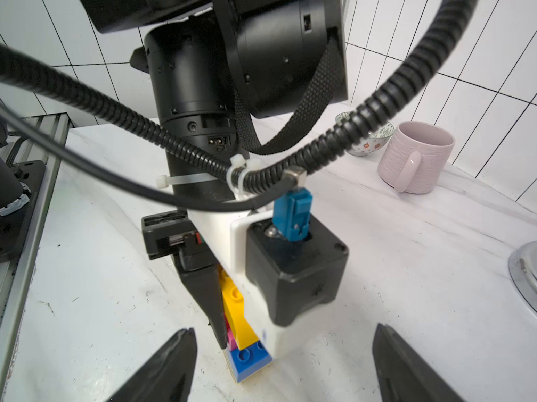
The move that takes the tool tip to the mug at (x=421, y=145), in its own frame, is 209 mm to the right, 9 mm up and 299 mm forward.
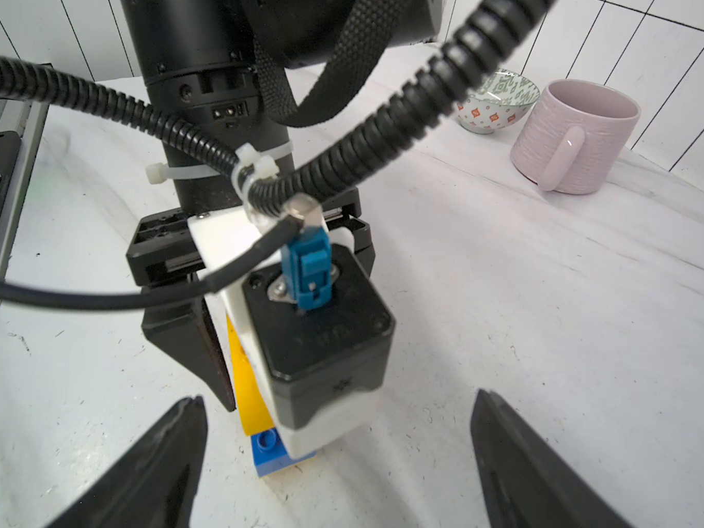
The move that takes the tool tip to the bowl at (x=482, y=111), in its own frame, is 175 mm to the right, 7 mm up and 372 mm forward.
